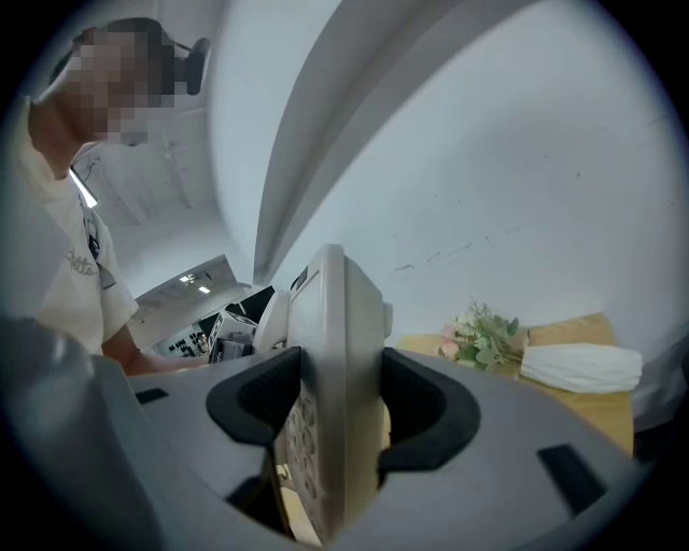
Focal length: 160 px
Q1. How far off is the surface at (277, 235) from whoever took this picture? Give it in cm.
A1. About 111.3 centimetres from the camera.

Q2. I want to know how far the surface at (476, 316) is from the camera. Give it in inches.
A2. The depth is 10.3 inches.

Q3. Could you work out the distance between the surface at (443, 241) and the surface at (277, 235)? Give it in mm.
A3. About 1066 millimetres.

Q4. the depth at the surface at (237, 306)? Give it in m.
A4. Maybe 1.357 metres.

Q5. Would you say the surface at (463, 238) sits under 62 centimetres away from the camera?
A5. yes

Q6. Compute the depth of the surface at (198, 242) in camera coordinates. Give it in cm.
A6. 213.4 centimetres.

